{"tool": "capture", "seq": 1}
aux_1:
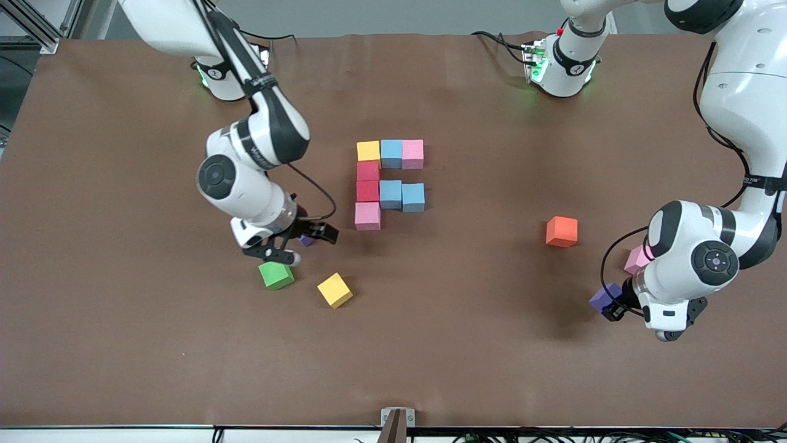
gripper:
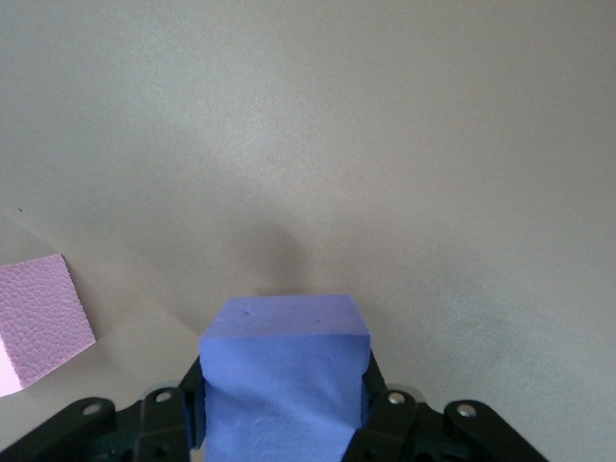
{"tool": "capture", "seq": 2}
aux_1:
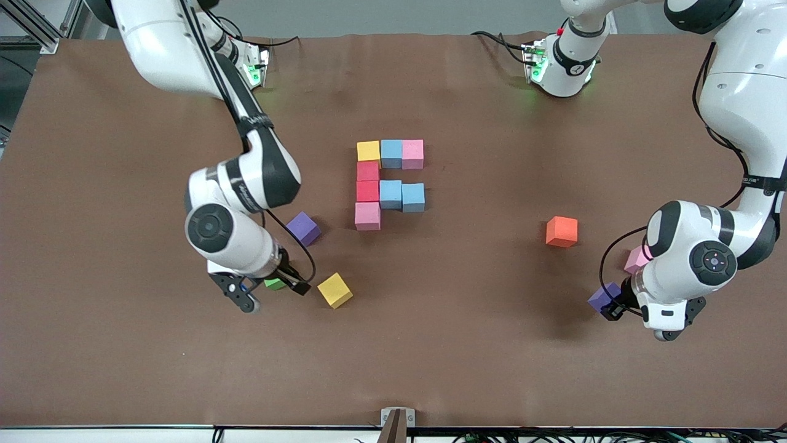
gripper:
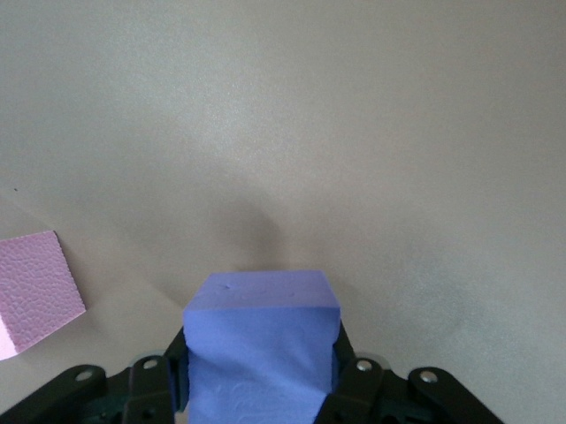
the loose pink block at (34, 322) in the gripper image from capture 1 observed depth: 0.195 m
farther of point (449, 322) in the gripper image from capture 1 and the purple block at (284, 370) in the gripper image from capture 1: point (449, 322) in the gripper image from capture 1
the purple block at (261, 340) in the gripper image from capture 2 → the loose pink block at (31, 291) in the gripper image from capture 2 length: 0.152 m
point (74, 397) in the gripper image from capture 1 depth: 0.239 m
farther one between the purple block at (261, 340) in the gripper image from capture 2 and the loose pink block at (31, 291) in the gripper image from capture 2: the loose pink block
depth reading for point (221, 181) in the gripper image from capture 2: 0.223 m
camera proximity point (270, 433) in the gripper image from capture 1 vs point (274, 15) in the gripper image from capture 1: point (270, 433) in the gripper image from capture 1
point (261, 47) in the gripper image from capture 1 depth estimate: 0.215 m
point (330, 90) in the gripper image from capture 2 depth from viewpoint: 0.215 m
